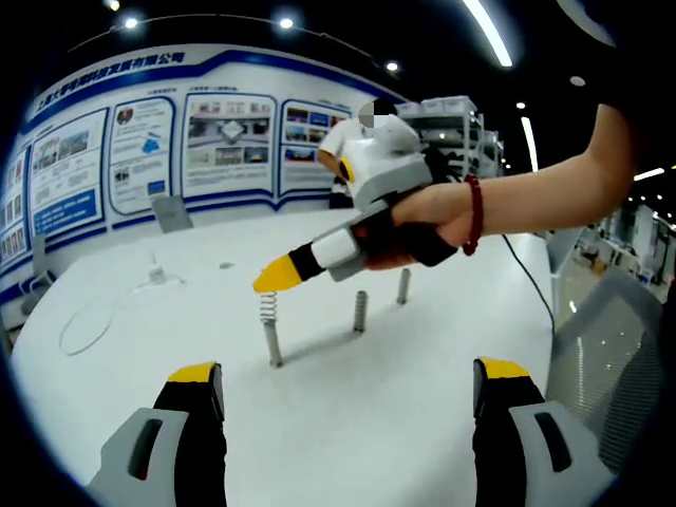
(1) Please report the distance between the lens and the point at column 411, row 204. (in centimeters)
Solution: The point at column 411, row 204 sits about 17.2 centimeters away.
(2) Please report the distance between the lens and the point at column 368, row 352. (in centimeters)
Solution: The point at column 368, row 352 sits about 24.9 centimeters away.
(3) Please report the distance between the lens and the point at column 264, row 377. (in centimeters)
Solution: The point at column 264, row 377 sits about 20.1 centimeters away.
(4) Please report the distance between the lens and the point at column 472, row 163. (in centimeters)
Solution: The point at column 472, row 163 sits about 240.0 centimeters away.
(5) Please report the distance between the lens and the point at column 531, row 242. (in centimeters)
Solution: The point at column 531, row 242 sits about 89.5 centimeters away.
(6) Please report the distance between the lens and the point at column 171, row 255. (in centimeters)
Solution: The point at column 171, row 255 sits about 52.0 centimeters away.
